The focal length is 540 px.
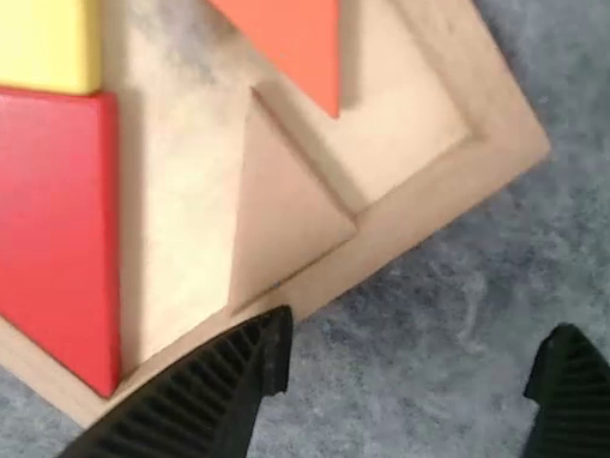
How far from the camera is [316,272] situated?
116mm

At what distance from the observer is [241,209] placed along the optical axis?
0.109 meters

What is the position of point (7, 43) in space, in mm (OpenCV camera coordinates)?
(-49, -30, 89)

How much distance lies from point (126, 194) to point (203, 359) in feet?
0.119

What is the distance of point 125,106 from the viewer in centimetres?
10.2

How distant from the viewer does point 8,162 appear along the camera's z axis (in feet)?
0.322

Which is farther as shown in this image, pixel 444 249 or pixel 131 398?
pixel 444 249

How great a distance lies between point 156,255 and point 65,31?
4.7 cm

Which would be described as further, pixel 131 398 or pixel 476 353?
pixel 476 353

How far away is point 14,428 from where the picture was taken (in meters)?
0.135

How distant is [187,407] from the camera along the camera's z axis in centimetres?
9.3

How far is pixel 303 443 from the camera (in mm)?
137

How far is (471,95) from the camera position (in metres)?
0.099

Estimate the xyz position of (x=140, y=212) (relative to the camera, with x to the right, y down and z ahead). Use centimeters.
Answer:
(-3.4, -0.3, 11.1)

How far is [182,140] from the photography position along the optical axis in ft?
0.346

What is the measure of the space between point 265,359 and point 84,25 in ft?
0.228

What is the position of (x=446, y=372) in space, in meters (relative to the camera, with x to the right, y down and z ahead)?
(0.033, 0.034, 0.127)

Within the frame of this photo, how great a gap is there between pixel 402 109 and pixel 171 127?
0.044 metres

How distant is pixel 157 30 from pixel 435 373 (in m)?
0.095

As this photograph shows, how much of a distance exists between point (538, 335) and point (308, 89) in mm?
78

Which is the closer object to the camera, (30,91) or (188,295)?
(30,91)
